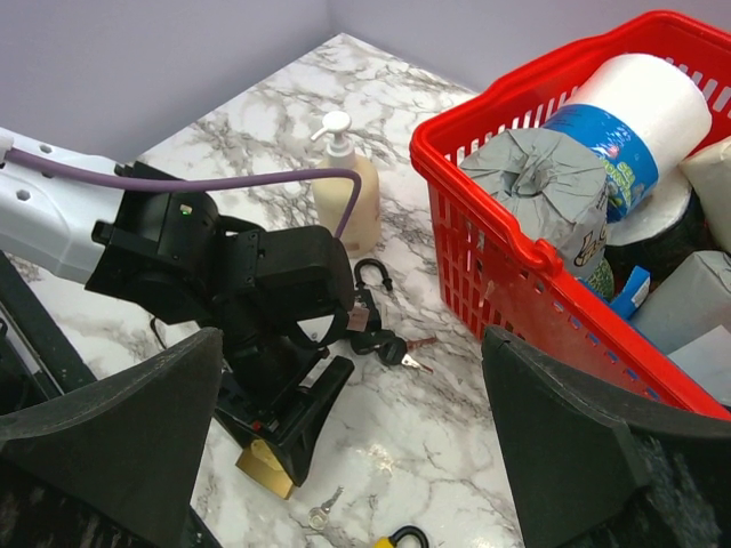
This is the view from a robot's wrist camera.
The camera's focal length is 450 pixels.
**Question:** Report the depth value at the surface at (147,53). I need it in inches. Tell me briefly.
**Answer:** The depth is 26.8 inches.

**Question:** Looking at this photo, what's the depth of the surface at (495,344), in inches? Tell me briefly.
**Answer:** Somewhere near 5.1 inches.

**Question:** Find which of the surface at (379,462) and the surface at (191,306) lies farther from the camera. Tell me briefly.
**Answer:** The surface at (379,462) is more distant.

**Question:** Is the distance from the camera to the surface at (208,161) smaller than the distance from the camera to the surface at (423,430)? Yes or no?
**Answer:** no

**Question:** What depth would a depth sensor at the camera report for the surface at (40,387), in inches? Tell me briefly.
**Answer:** I'd say 20.0 inches.

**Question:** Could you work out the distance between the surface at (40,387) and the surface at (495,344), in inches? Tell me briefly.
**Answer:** approx 22.4 inches

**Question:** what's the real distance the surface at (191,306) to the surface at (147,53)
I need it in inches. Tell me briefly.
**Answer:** Somewhere around 23.1 inches.

